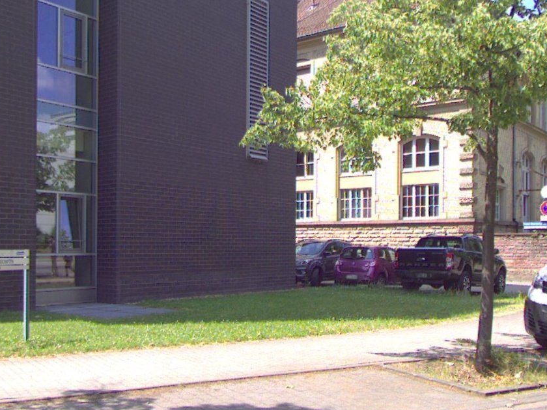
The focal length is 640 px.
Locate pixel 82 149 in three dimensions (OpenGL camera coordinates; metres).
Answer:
(-4.71, 1.32, -15.40)

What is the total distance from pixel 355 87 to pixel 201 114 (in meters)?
9.74

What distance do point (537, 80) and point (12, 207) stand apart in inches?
374

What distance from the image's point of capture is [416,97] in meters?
10.1

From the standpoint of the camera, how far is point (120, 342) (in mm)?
8396

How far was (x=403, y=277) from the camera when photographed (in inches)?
780

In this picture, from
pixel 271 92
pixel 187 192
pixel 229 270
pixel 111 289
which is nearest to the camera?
pixel 271 92

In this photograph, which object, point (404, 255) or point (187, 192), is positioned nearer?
point (187, 192)

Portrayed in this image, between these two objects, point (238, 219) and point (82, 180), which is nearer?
point (82, 180)

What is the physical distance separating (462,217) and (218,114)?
1777 centimetres

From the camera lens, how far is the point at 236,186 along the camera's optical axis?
60.8ft

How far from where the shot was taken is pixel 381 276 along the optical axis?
71.6ft

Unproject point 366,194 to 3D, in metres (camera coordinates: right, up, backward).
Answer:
(4.83, 0.53, -35.22)

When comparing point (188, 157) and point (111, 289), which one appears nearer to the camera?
point (111, 289)

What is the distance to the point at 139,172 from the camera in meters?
15.4

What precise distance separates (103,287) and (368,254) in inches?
380

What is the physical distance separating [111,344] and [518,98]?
19.2 ft

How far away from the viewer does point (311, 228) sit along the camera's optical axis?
120ft

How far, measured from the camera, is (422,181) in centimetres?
3348

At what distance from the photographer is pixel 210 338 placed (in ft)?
30.1

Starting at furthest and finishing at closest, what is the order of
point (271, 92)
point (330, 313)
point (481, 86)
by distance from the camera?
1. point (330, 313)
2. point (481, 86)
3. point (271, 92)

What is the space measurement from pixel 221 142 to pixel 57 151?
16.7ft

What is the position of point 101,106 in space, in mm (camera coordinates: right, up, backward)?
(-4108, 2247, -14947)
